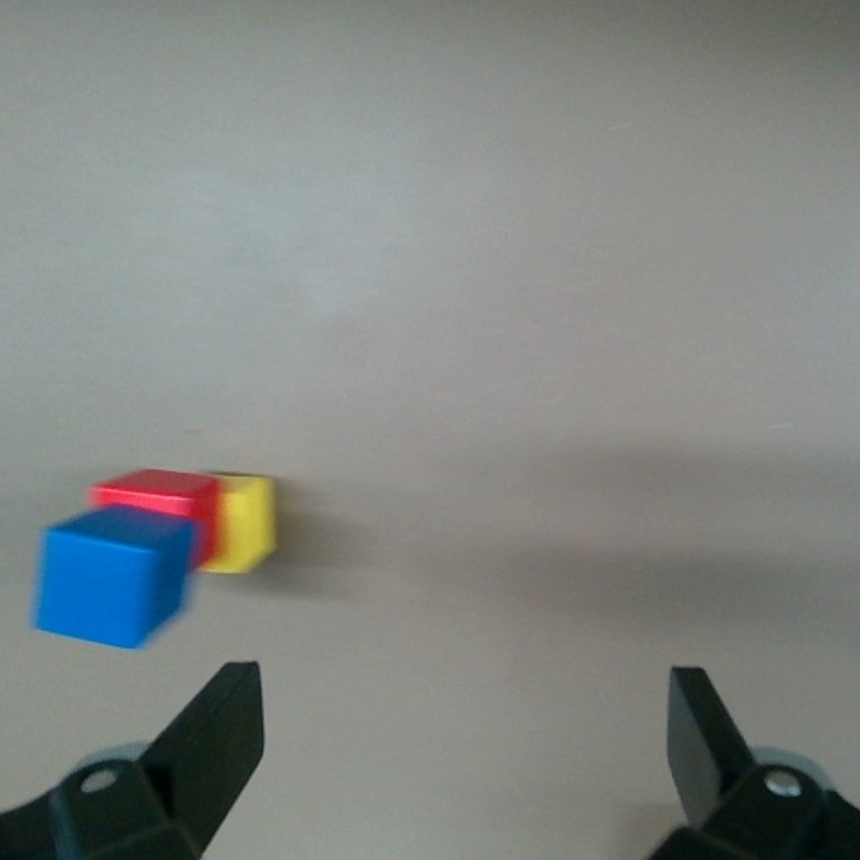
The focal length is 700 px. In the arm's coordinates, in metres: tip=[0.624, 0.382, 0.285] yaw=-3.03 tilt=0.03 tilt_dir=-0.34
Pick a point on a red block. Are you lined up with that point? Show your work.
Red block: at (181, 493)
Going straight down, the gripper lands at: (508, 478)
Error right in the image ≈ -0.164 m
Error up in the image ≈ 0.011 m, ignoring height (the point only appears below the landing spot because of the viewpoint)
Image right, in the arm's axes = (cos(yaw), sin(yaw)) = (cos(-3.03), sin(-3.03)) = (-0.994, -0.111)
Image up, in the arm's axes = (-sin(yaw), cos(yaw)) = (0.111, -0.994)
Move = error right × image right + error up × image up = -0.164 × (-0.994, -0.111) + 0.011 × (0.111, -0.994) = (0.164, 0.007) m
Goal = tip + move = (0.624, 0.382) + (0.164, 0.007) = (0.788, 0.389) m
Length of the move = √(0.164² + 0.007²) = 0.164 m
Lined up (within 0.02 m)? 0.164 ≥ 0.02, so no
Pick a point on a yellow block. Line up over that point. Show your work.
Yellow block: at (246, 541)
Going straight down, the gripper lands at: (508, 478)
Error right in the image ≈ -0.152 m
Error up in the image ≈ -0.026 m
Image right, in the arm's axes = (cos(yaw), sin(yaw)) = (cos(-3.03), sin(-3.03)) = (-0.994, -0.111)
Image up, in the arm's axes = (-sin(yaw), cos(yaw)) = (0.111, -0.994)
Move = error right × image right + error up × image up = -0.152 × (-0.994, -0.111) + (-0.026) × (0.111, -0.994) = (0.148, 0.043) m
Goal = tip + move = (0.624, 0.382) + (0.148, 0.043) = (0.772, 0.425) m
Length of the move = √(0.148² + 0.043²) = 0.154 m
Lined up to begin with (within 0.02 m)? 0.154 ≥ 0.02, so no
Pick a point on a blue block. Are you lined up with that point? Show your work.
Blue block: at (117, 563)
Going straight down, the gripper lands at: (508, 478)
Error right in the image ≈ -0.166 m
Error up in the image ≈ -0.010 m
Image right, in the arm's axes = (cos(yaw), sin(yaw)) = (cos(-3.03), sin(-3.03)) = (-0.994, -0.111)
Image up, in the arm's axes = (-sin(yaw), cos(yaw)) = (0.111, -0.994)
Move = error right × image right + error up × image up = -0.166 × (-0.994, -0.111) + (-0.010) × (0.111, -0.994) = (0.164, 0.028) m
Goal = tip + move = (0.624, 0.382) + (0.164, 0.028) = (0.788, 0.410) m
Length of the move = √(0.164² + 0.028²) = 0.166 m
Lined up (within 0.02 m)? 0.166 ≥ 0.02, so no
